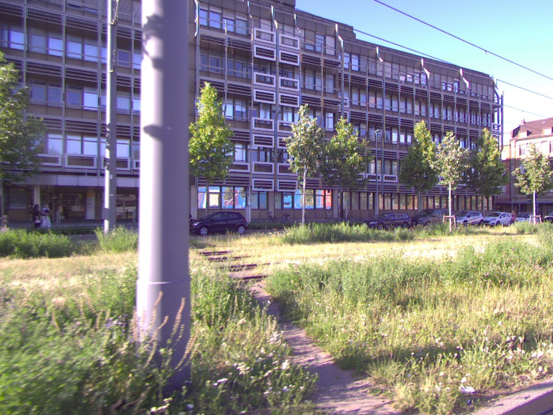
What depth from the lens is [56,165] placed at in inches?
1250

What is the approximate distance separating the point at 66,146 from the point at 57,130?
1.33 m

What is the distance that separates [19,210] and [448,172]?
3253 cm

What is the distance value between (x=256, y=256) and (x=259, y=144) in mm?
29671

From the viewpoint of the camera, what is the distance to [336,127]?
32554 millimetres

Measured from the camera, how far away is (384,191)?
4718cm

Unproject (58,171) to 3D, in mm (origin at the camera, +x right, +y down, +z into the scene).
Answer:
(-15043, -2438, 27692)

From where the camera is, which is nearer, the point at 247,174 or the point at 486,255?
the point at 486,255

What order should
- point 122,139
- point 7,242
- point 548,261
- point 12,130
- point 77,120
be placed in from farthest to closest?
1. point 122,139
2. point 77,120
3. point 12,130
4. point 7,242
5. point 548,261

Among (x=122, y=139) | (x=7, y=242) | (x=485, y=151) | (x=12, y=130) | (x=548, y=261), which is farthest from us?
(x=485, y=151)

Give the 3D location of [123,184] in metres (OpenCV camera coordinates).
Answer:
(-12.35, -1.78, 32.08)

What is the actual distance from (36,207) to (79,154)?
6725 millimetres

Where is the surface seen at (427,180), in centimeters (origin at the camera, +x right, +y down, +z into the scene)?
(1559, -264, 3781)

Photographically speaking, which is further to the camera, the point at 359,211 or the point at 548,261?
the point at 359,211

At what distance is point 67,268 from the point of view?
767cm

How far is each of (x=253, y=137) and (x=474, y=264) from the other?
31.2m

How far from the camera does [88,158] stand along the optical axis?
33.6 m

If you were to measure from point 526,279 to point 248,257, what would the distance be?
5.98m

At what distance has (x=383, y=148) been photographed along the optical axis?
4648 centimetres

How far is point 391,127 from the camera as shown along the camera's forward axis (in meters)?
47.4

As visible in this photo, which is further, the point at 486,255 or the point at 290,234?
the point at 290,234

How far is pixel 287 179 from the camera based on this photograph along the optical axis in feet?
126

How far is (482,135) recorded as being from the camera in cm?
4121
